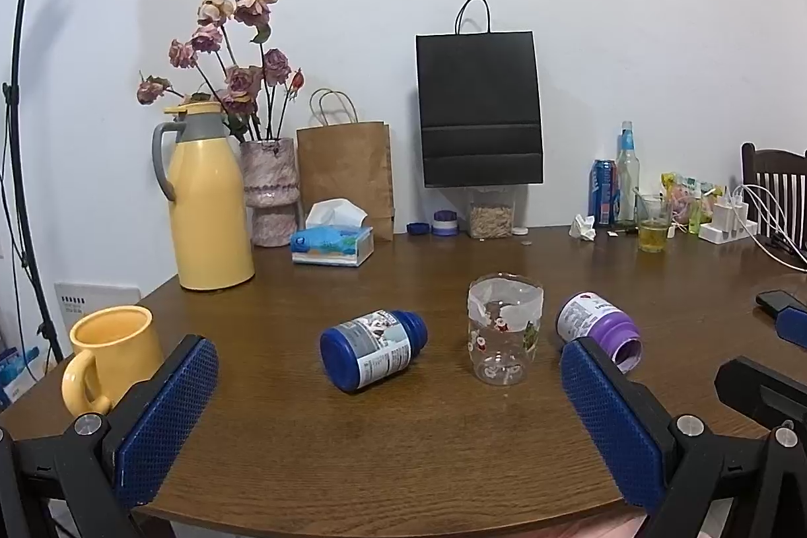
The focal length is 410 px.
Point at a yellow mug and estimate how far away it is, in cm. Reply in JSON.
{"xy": [117, 343], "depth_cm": 29.2}
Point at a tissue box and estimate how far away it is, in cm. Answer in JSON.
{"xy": [319, 245], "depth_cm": 72.3}
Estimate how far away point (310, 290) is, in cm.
61.8
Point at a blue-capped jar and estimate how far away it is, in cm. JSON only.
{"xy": [374, 346], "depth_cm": 34.9}
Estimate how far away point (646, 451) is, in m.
0.060
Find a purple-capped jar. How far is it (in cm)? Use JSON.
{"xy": [587, 313], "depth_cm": 36.2}
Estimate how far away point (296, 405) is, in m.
0.335
